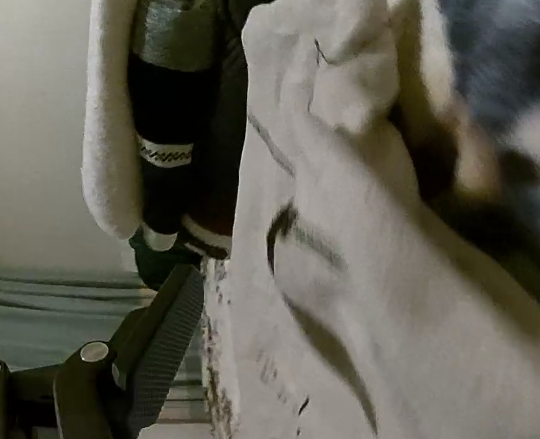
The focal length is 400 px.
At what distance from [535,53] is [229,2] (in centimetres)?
29.8

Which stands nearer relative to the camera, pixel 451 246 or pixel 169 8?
pixel 451 246

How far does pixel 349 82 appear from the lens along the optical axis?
129 millimetres

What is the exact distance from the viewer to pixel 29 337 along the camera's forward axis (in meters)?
2.306

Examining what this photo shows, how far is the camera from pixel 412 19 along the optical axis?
124 millimetres

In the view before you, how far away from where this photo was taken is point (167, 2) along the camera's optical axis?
0.317 metres

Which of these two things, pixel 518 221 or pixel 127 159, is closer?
pixel 518 221

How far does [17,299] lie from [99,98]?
2600 mm

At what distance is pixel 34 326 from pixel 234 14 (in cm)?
273.0

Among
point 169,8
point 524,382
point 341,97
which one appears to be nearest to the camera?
point 524,382

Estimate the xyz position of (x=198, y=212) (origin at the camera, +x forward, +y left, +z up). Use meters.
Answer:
(0.448, 0.081, 0.007)

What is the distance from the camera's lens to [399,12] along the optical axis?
0.132 m

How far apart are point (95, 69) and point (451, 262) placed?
37.4cm

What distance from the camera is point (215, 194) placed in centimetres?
42.1

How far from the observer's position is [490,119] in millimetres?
93

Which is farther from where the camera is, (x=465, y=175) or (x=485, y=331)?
(x=465, y=175)

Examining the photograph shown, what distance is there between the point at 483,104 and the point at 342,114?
4.8 cm

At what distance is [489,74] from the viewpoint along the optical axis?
9.1 centimetres

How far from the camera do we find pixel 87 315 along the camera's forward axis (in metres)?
2.401

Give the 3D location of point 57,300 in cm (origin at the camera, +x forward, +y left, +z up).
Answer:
(236.4, 142.4, -57.2)

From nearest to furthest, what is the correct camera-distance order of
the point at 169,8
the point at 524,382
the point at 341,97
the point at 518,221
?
the point at 524,382, the point at 518,221, the point at 341,97, the point at 169,8

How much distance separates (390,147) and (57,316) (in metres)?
2.765

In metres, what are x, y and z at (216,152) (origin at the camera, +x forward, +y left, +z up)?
(0.387, 0.054, 0.065)
